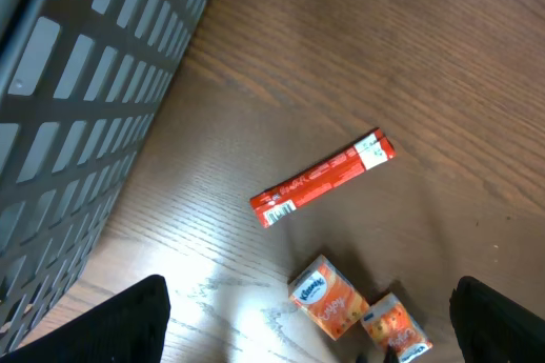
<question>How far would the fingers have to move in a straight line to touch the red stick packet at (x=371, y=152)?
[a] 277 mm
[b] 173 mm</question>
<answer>[a]</answer>
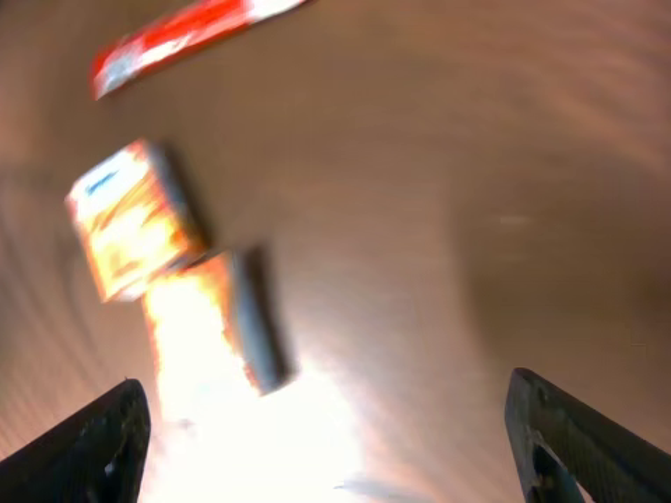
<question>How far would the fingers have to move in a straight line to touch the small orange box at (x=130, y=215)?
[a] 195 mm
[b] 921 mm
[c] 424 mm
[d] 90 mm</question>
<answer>[a]</answer>
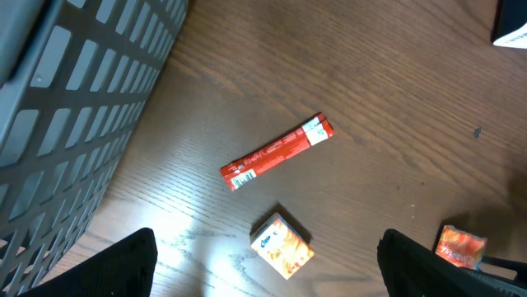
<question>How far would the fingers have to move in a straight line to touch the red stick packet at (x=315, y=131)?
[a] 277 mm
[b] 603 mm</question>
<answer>[a]</answer>
